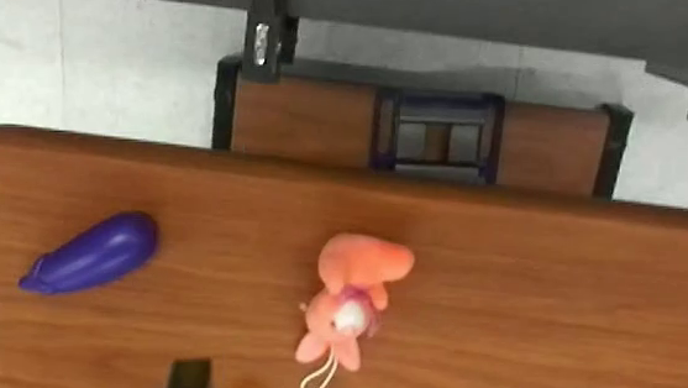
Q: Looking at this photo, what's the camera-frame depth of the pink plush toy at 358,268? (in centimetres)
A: 45.9 centimetres
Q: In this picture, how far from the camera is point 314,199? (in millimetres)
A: 500 millimetres
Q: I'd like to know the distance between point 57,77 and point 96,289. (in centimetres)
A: 85.0 centimetres
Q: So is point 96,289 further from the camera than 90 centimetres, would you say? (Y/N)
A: N
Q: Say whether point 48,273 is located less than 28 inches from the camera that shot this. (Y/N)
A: Y
